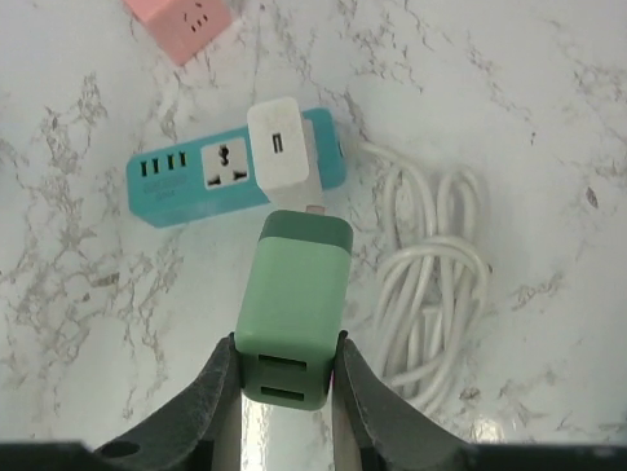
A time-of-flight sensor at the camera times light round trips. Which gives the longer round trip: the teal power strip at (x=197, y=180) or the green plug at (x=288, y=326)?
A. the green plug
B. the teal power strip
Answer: B
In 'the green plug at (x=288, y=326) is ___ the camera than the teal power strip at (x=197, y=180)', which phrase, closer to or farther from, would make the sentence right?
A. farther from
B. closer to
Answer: B
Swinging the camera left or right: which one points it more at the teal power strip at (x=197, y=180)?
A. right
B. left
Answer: B
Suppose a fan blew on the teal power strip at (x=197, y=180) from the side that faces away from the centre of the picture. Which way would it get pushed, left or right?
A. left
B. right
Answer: B
